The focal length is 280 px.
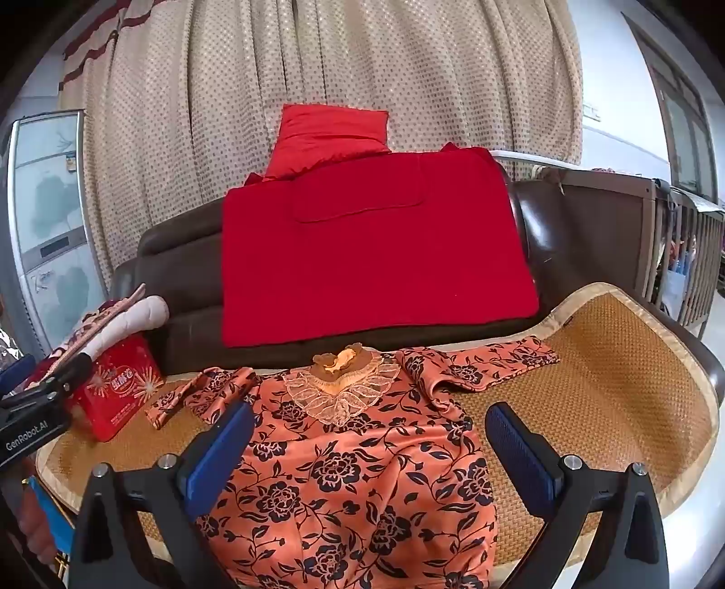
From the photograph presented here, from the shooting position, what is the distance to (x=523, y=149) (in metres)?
0.88

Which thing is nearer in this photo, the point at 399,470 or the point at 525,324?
the point at 399,470

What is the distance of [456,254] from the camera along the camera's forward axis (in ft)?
2.13

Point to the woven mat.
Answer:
(625,390)

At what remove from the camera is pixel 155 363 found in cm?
66.1

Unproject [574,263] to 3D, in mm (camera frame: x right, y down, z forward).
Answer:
(623, -158, 648)

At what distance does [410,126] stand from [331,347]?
920 mm

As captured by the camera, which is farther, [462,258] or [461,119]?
[461,119]

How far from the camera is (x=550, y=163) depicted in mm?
864

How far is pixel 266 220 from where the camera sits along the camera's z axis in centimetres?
70.0

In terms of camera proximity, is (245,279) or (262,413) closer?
(262,413)

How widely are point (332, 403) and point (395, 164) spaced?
0.63m

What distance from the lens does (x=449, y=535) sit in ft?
0.69

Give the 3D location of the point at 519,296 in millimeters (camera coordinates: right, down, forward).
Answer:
(388, -50, 621)

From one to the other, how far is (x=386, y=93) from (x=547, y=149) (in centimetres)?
74.4

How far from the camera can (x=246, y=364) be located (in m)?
0.66

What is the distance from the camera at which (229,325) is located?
26.18 inches

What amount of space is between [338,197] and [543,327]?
0.63 meters
